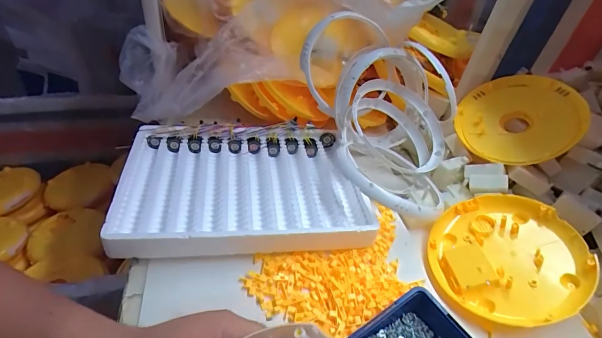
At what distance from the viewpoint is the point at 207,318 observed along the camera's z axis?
258 millimetres

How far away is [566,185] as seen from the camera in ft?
1.864

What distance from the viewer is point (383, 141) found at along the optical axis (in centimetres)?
69.4

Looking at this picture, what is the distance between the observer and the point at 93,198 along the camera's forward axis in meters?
0.987

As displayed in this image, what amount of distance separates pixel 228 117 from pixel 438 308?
0.478 m

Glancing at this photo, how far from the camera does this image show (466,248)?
1.605ft

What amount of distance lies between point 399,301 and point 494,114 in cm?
41.0

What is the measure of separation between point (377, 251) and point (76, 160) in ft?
3.180

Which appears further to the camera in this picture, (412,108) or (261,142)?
(412,108)

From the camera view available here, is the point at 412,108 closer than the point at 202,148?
No

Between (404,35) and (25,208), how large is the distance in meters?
1.054

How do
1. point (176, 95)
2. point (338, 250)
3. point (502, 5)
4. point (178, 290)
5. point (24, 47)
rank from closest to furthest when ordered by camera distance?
point (178, 290), point (338, 250), point (502, 5), point (176, 95), point (24, 47)

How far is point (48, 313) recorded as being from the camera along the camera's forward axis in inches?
11.00

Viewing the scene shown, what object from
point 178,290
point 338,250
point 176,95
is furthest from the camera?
point 176,95

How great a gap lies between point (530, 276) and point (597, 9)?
1.618 ft

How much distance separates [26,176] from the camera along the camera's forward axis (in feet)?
3.238

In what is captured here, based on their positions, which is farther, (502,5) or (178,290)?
(502,5)

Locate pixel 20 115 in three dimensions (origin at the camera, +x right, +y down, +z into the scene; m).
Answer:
(-0.763, -0.146, 0.972)

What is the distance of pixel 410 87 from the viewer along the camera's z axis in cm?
70.9

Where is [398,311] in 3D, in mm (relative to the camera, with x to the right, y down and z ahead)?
(105, 154, 385)

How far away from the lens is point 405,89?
0.676 metres

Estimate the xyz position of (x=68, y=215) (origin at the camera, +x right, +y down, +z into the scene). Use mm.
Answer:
(-602, 120, 925)

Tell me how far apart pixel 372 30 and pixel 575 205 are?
411mm
